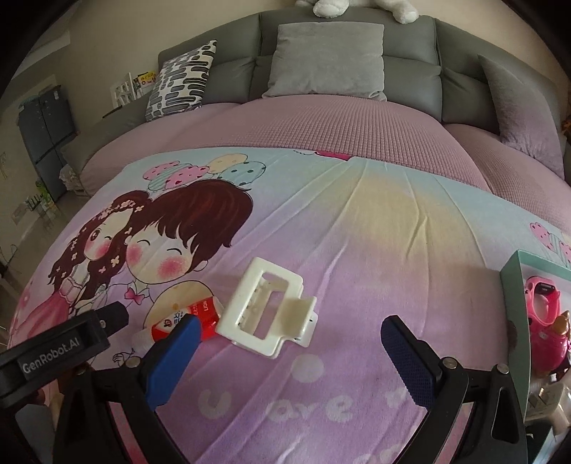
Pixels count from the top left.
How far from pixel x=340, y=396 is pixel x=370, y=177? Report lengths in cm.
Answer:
21.5
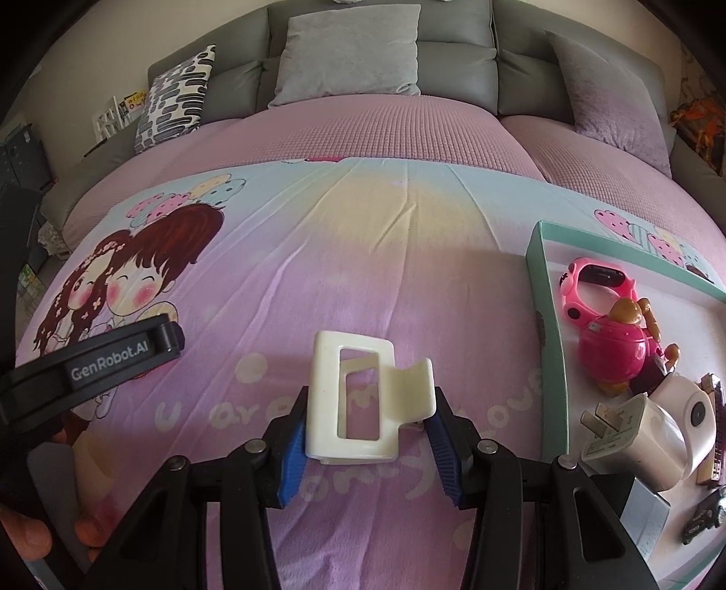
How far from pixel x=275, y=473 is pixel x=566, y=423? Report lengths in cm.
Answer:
9.9
